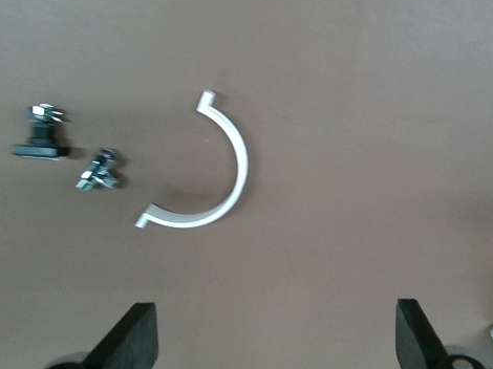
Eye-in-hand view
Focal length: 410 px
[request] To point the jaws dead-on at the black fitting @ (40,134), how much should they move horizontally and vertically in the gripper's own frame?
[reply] Left 30.1 cm, up 6.0 cm.
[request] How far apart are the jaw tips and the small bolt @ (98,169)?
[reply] 41.0 cm.
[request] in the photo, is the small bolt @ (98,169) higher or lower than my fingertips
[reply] Higher.
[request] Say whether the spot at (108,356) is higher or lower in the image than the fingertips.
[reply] Lower.
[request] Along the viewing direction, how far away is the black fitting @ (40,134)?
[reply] 47.5 cm.
